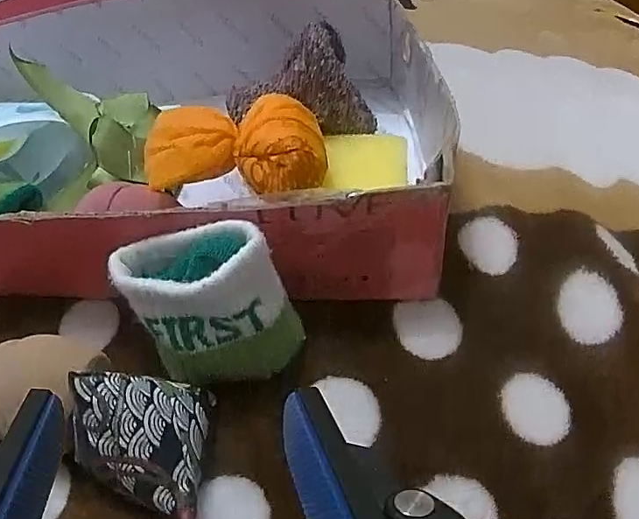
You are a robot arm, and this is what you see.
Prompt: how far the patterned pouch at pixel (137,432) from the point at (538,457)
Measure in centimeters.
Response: I'd say 11.9 cm.

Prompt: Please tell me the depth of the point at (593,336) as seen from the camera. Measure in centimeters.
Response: Estimated at 17.8 cm.

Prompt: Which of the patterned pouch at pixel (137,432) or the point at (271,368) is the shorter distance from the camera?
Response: I'd say the patterned pouch at pixel (137,432).

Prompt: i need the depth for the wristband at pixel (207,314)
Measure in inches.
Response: It's about 6.1 in away.

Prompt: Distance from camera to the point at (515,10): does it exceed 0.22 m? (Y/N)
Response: Y

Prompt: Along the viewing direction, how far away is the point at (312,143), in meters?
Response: Maybe 0.192 m.

